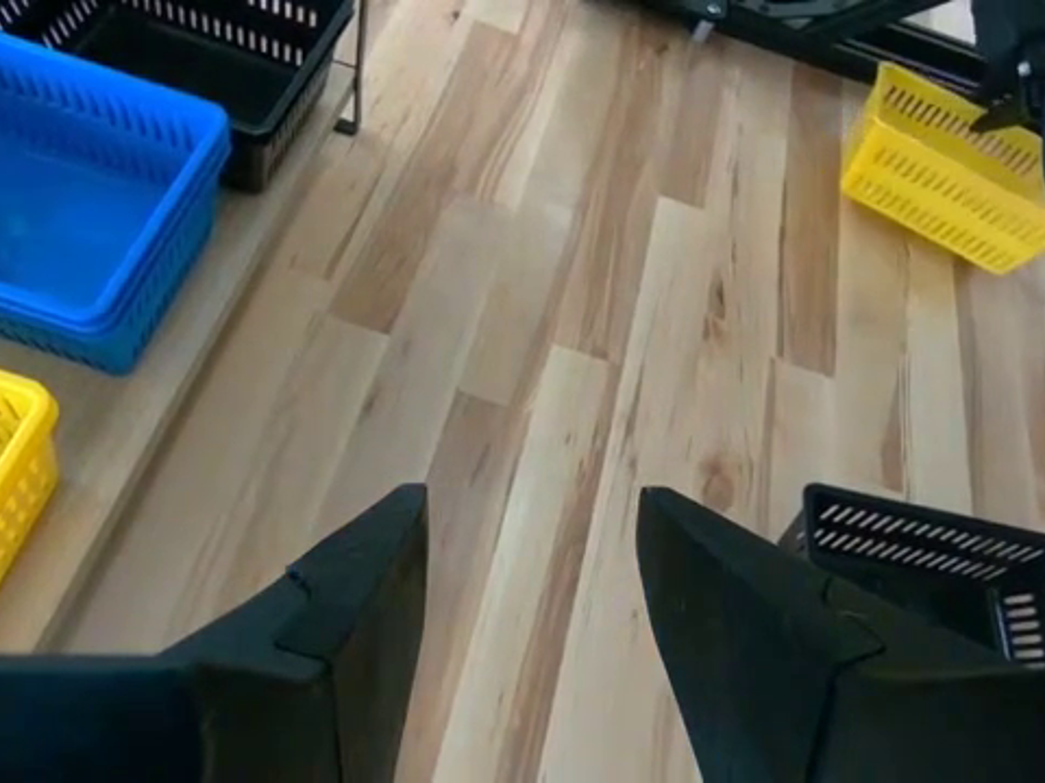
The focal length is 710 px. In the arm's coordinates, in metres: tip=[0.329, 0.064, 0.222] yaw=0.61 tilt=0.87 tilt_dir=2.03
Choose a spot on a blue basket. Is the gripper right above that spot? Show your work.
Blue basket: at (1, 172)
Going straight down, the gripper lands at: (417, 696)
Error right in the image ≈ -0.212 m
Error up in the image ≈ 0.217 m
Image right, in the arm's axes = (cos(yaw), sin(yaw)) = (cos(0.61), sin(0.61)) = (0.820, 0.573)
Image up, in the arm's axes = (-sin(yaw), cos(yaw)) = (-0.573, 0.820)
Move = error right × image right + error up × image up = -0.212 × (0.820, 0.573) + 0.217 × (-0.573, 0.820) = (-0.298, 0.056) m
New position = tip + move = (0.329, 0.064) + (-0.298, 0.056) = (0.031, 0.120) m
Distance to move = √((-0.298)² + 0.056²) = 0.303 m
Lined up (within 0.02 m)? 0.303 ≥ 0.02, so no
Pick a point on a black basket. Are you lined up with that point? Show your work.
Black basket: at (231, 51)
Going straight down, the gripper lands at: (417, 696)
Error right in the image ≈ -0.129 m
Error up in the image ≈ 0.345 m
Image right, in the arm's axes = (cos(yaw), sin(yaw)) = (cos(0.61), sin(0.61)) = (0.820, 0.573)
Image up, in the arm's axes = (-sin(yaw), cos(yaw)) = (-0.573, 0.820)
Move = error right × image right + error up × image up = -0.129 × (0.820, 0.573) + 0.345 × (-0.573, 0.820) = (-0.303, 0.209) m
New position = tip + move = (0.329, 0.064) + (-0.303, 0.209) = (0.026, 0.273) m
Distance to move = √((-0.303)² + 0.209²) = 0.368 m
Lined up (within 0.02 m)? 0.368 ≥ 0.02, so no
